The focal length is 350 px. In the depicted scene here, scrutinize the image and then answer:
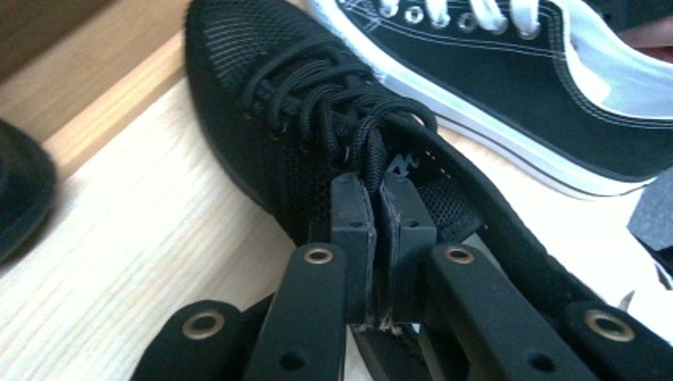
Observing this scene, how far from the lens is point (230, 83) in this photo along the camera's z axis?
6.61 inches

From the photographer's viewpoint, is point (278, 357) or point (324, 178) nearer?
point (278, 357)

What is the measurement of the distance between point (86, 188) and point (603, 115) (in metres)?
0.288

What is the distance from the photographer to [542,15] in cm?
16.4

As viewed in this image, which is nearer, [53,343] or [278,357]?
[278,357]

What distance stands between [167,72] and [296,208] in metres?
0.139

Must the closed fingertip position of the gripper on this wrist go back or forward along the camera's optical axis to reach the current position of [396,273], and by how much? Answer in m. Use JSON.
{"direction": "back", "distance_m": 0.031}

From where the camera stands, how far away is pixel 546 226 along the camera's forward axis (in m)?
0.212

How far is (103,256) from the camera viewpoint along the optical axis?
0.191 m

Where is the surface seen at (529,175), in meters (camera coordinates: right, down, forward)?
(0.124, -0.010, 0.222)

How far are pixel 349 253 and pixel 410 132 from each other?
0.061 metres

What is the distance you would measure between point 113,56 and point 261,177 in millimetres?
150

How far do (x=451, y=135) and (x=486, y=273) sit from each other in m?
0.175

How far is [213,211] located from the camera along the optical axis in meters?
0.202

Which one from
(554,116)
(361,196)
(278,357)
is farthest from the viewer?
(554,116)

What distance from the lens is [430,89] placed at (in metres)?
0.204

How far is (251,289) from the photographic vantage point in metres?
0.190

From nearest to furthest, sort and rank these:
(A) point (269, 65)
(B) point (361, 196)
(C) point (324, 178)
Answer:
(B) point (361, 196) → (C) point (324, 178) → (A) point (269, 65)

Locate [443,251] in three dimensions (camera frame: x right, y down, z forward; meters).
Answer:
(0.023, 0.013, 0.074)

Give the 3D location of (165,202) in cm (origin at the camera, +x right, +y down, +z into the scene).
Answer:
(-10.0, 0.7, 20.2)

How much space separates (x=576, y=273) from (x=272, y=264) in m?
0.181

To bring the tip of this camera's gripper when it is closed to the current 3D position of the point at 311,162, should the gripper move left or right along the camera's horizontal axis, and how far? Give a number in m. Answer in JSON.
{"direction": "left", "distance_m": 0.020}

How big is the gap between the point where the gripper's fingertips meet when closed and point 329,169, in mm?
28

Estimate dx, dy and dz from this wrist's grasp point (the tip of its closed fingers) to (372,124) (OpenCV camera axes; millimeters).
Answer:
(3, -31, 11)

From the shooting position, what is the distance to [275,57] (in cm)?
16.2

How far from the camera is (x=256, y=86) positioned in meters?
0.158
